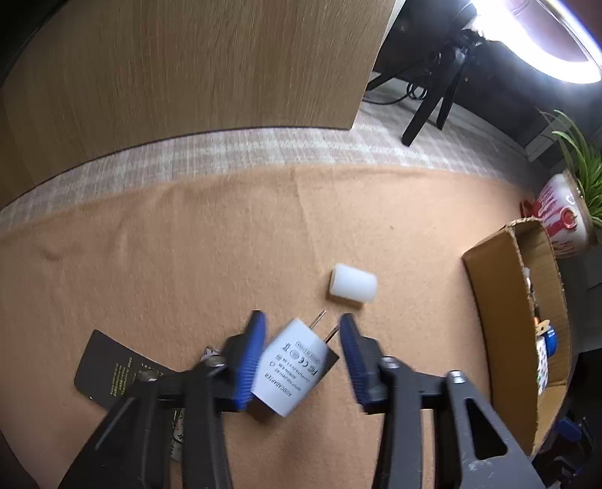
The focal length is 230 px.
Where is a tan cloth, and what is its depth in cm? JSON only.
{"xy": [188, 263], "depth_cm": 13.7}
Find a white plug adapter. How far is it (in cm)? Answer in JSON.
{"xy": [292, 371], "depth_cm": 10.9}
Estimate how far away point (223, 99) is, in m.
0.16
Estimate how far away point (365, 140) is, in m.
0.23
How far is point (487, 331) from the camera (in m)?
0.17
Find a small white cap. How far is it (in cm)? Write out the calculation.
Pixel: (354, 283)
Opposite edges: (347, 301), (358, 269)
Apparent span = √((358 - 347)² + (301 - 269)²) = 34 px
Real span ≈ 2.3 cm
Distance = focal length × real span / apparent span = 230 × 2.3 / 34 = 15.6 cm
